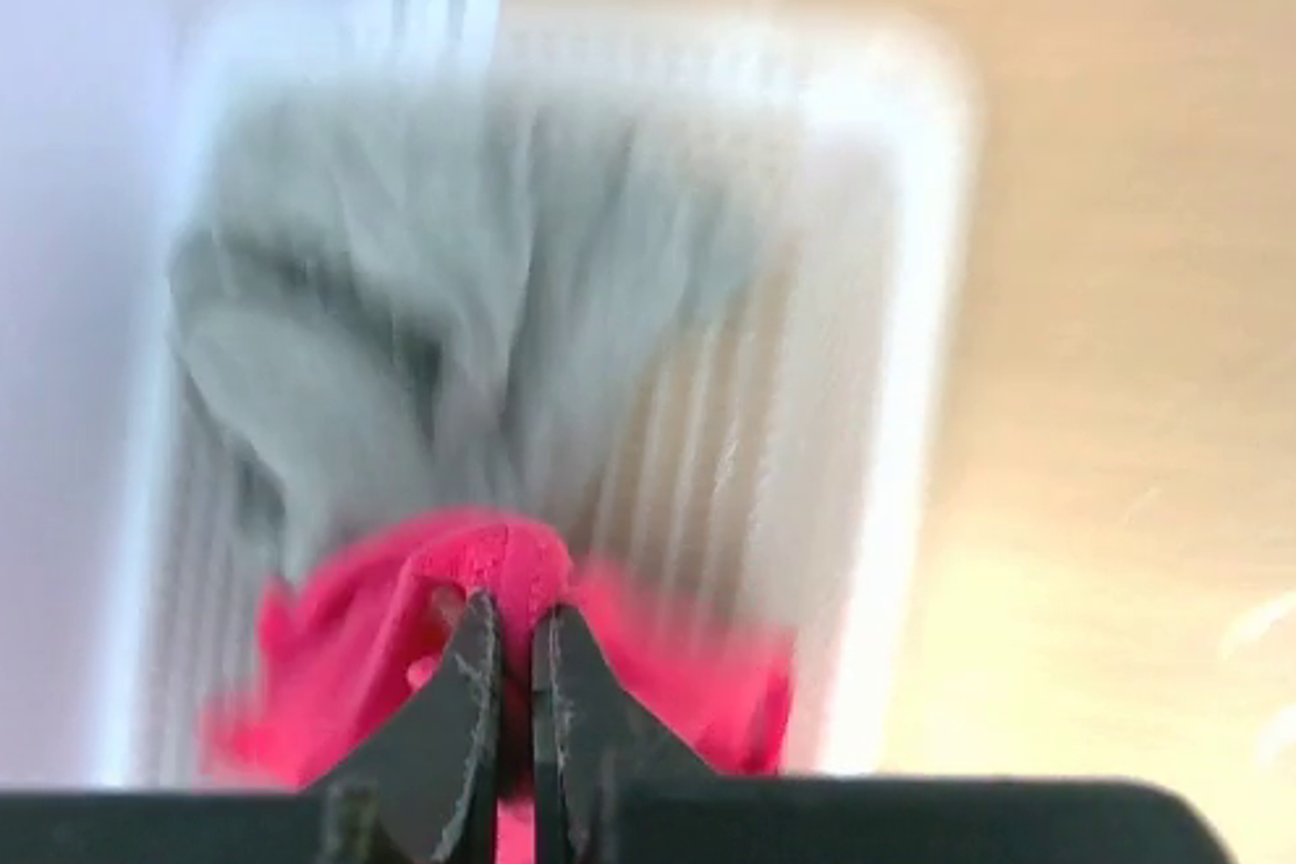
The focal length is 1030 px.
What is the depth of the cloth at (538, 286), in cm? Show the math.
Real span ≈ 22.0 cm
Edge pixels: (178, 357), (764, 242)
Apparent span = √((764 − 178)² + (357 − 242)²) = 597 px
Distance from the camera = focal length × real span / apparent span = 1030 × 22.0 / 597 = 38.0 cm
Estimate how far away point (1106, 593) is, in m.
0.391
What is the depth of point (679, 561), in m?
0.419
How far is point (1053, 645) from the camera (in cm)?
39.6
